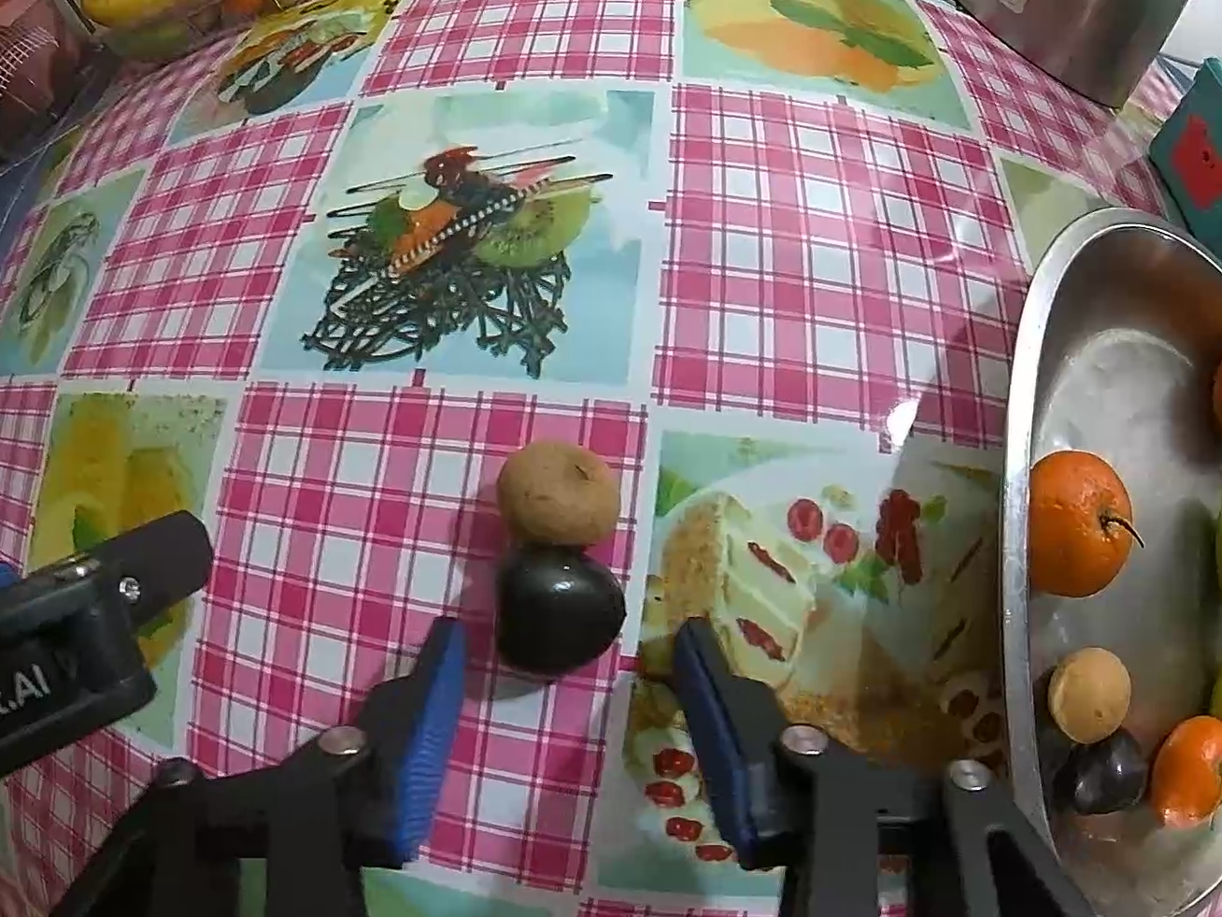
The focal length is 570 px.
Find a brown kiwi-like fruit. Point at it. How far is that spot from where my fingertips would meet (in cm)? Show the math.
Where the fingertips would meet: pixel (570, 643), depth ≈ 12.9 cm
Brown kiwi-like fruit: pixel (558, 494), depth ≈ 11.5 cm
Ahead = object depth - fingertip depth = 11.5 - 12.9 = -1.4 cm
Right of the fingertips ≈ -0.3 cm
Down from the fingertips ≈ -3.5 cm
Total distance = sqrt(ahead^2 + right^2 + down^2) = sqrt((-1.4)^2 + (-0.3)^2 + (-3.5)^2) = 3.8 cm
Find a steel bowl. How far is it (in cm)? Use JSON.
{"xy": [1025, 365], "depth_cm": 9.6}
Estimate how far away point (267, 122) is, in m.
0.19
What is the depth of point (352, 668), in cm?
13.5
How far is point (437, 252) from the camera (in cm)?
15.8
